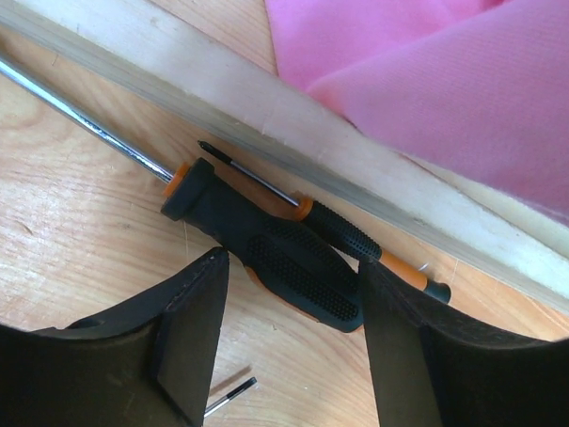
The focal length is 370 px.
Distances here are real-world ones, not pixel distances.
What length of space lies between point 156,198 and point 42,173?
3.9cm

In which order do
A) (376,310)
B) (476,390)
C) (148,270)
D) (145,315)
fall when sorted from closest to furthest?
(476,390) → (145,315) → (376,310) → (148,270)

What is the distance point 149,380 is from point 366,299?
7.9cm

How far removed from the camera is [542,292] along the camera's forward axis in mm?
172

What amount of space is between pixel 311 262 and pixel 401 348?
61mm

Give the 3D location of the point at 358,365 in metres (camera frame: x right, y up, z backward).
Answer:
(0.038, -0.078, -0.187)

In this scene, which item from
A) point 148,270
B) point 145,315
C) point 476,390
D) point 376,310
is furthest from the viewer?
point 148,270

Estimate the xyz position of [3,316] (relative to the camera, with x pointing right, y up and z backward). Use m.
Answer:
(-0.100, -0.037, -0.131)

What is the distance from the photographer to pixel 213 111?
3.90 inches

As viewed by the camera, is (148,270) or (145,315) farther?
(148,270)

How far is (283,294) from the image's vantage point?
0.14m

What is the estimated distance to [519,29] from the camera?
6.3 centimetres

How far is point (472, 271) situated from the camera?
20.6 cm

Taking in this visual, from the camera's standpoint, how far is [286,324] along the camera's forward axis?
0.17 meters

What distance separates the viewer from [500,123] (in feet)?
0.22

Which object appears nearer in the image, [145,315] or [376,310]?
[145,315]

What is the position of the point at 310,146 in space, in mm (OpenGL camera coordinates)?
(8, 19, -106)

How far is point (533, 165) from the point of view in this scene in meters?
0.06

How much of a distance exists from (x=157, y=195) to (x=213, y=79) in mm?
64

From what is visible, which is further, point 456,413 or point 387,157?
point 387,157

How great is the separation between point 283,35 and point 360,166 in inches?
2.69

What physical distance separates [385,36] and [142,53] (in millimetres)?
109

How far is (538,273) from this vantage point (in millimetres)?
147
